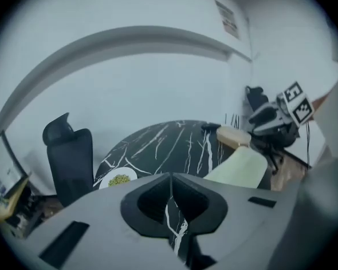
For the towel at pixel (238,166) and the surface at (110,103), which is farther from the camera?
The surface at (110,103).
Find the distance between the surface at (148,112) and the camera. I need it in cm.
74.1 centimetres.
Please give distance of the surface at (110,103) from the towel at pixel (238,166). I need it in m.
0.878 metres.
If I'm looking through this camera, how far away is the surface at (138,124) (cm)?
75.3 centimetres.
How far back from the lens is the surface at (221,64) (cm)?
79.3 centimetres.
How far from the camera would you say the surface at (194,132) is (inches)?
20.4 inches.
